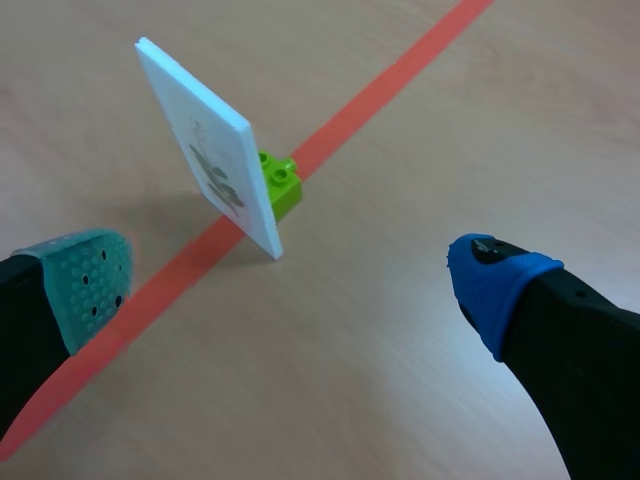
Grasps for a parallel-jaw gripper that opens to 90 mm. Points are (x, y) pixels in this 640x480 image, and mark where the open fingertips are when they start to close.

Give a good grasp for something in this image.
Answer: [[151, 95], [273, 187]]

